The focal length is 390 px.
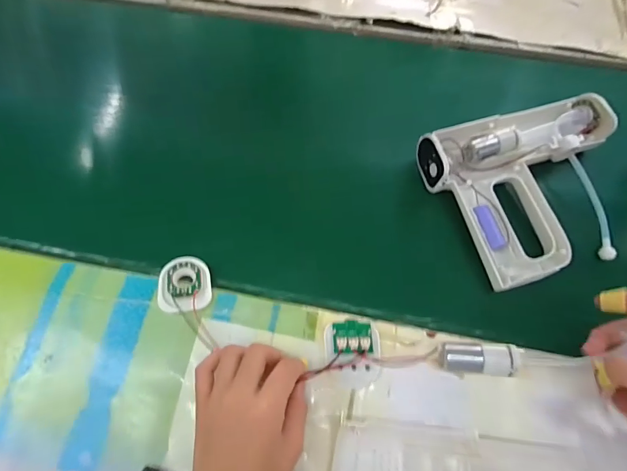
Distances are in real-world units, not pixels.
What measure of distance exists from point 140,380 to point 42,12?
0.984m

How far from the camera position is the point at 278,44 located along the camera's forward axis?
0.971m

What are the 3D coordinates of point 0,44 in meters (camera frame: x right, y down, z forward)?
(-0.786, -0.479, 0.914)

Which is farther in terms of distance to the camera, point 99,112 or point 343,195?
point 99,112

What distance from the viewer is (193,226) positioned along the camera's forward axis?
70.9cm

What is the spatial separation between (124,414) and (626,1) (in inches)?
34.10

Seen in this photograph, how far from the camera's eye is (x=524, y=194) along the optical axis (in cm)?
43.2

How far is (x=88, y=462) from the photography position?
30.2 cm

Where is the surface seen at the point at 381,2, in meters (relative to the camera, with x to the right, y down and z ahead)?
(0.098, -0.345, 0.587)

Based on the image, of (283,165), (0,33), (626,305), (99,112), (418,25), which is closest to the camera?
(626,305)

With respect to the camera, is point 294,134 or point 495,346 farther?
point 294,134

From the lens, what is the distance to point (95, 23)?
3.078ft

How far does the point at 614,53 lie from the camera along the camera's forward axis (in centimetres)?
55.5

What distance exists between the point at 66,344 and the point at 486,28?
67.0cm

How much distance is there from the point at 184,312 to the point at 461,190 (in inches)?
12.16

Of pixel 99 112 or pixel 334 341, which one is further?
pixel 99 112

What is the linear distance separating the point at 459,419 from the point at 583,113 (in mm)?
375

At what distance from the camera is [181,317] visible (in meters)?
0.340

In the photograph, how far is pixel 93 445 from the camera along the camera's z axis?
0.307m

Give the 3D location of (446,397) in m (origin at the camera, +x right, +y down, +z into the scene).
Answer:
(0.113, 0.139, 0.344)

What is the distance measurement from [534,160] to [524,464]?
0.316 metres

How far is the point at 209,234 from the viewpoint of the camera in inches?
28.49

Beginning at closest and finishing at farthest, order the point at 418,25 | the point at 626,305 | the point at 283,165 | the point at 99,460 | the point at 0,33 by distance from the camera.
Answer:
the point at 99,460 < the point at 626,305 < the point at 418,25 < the point at 283,165 < the point at 0,33
